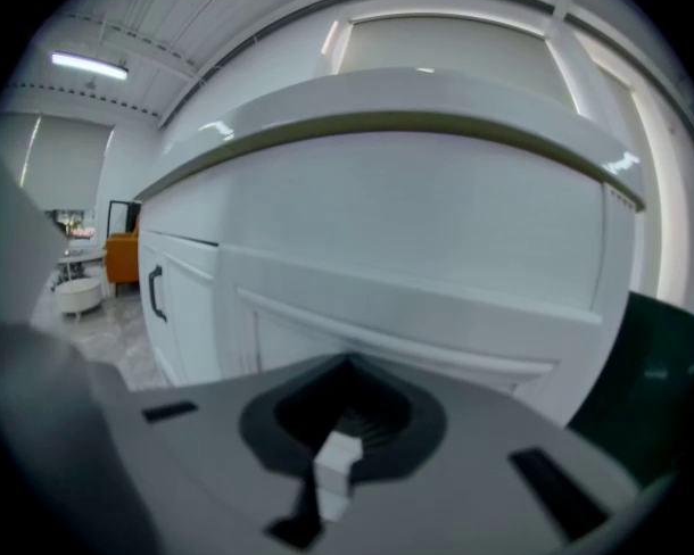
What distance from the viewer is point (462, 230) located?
0.08 metres

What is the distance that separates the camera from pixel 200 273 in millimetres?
166

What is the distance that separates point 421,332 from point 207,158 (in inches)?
10.10

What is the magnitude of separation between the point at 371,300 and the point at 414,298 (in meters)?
0.03

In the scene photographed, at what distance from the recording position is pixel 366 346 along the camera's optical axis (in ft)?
0.34

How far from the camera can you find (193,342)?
19.4 cm

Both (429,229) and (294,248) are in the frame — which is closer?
(429,229)

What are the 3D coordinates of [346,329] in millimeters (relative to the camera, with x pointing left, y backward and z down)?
(0, -109, 34)

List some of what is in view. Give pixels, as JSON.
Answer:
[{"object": "countertop", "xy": [411, 110]}]

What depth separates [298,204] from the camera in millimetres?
108

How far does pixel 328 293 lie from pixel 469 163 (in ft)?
0.37

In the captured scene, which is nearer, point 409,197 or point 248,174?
point 409,197

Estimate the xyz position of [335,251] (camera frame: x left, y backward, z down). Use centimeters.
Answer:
(0.7, -10.2, -1.6)

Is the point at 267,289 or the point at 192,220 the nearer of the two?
the point at 267,289

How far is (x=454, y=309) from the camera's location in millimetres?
90

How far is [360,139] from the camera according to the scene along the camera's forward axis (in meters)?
0.09

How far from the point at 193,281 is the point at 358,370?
224 mm

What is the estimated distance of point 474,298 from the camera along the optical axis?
86mm
